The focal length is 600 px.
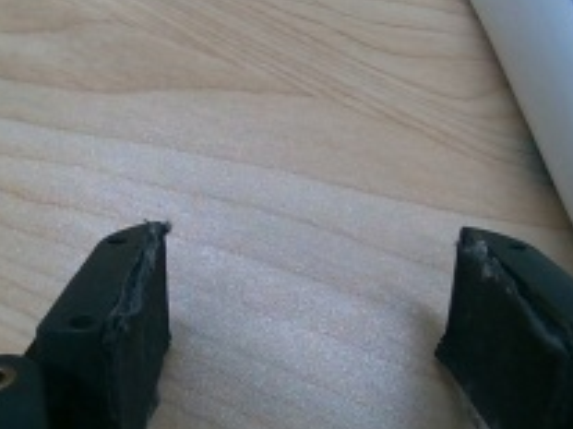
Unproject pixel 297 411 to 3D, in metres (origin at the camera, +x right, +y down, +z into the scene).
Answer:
(0.002, 0.034, 0.101)

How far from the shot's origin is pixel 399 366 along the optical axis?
0.11m

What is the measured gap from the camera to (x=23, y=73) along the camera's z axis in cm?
14.0

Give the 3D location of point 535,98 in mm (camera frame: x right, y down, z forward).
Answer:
(47, -22, 117)

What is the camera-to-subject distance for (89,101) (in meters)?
0.14

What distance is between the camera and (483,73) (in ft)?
0.48

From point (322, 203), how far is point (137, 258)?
0.05 m

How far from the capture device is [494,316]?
0.271 feet

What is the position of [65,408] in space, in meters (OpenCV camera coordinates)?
(-0.026, 0.022, 0.067)

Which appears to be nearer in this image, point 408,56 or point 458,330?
point 458,330

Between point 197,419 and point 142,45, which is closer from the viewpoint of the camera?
point 197,419

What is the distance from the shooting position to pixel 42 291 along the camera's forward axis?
11.0 cm

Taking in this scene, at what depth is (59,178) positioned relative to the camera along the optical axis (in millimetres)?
124

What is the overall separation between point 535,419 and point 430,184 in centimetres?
6.3

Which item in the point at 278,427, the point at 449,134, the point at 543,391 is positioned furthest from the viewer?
the point at 449,134

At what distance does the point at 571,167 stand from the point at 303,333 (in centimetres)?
5.4

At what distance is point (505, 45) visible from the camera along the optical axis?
12.9 centimetres

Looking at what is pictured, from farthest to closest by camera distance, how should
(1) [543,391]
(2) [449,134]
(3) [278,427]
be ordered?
(2) [449,134]
(3) [278,427]
(1) [543,391]

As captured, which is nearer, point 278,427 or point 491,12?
point 278,427

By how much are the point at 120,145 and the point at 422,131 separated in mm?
66

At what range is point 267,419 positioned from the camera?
10.0 centimetres

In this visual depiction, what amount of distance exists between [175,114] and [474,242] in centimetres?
7.4

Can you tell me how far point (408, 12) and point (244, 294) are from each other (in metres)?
0.09
